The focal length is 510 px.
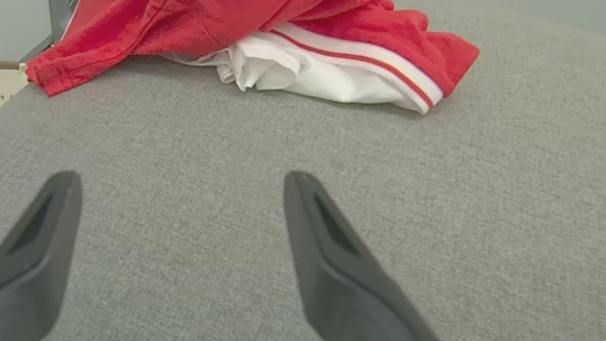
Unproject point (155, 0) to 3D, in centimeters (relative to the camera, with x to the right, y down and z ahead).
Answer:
(-8.9, -10.6, 30.3)

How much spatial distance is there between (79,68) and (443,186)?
0.232 metres

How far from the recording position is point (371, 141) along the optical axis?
318mm

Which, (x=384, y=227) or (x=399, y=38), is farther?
(x=399, y=38)

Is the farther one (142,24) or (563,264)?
(142,24)

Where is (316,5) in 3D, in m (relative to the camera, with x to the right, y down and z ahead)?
(0.008, -0.106, 0.337)

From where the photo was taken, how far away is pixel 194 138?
0.293 meters

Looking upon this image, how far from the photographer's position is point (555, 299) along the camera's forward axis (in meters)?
0.268

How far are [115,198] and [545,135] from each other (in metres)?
0.263

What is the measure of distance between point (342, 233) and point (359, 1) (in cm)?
27.4

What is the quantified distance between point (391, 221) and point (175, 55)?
17.9 cm

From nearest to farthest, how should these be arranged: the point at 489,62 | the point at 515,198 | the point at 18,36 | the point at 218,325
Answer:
the point at 218,325 → the point at 515,198 → the point at 489,62 → the point at 18,36

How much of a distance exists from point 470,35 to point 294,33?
172mm

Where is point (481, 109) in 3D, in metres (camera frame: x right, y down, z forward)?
(0.111, -0.039, 0.363)

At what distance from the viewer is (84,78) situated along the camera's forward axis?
31.8 cm

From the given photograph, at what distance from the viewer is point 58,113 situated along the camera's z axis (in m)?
0.291

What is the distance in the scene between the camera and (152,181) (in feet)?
0.864

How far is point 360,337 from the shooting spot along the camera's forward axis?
0.076 meters

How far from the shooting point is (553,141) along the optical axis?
1.159 feet

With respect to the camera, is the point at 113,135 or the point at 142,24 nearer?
the point at 113,135

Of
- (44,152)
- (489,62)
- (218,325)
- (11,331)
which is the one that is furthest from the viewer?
(489,62)

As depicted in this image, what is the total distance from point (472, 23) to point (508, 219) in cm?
23.9

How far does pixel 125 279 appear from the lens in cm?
22.6
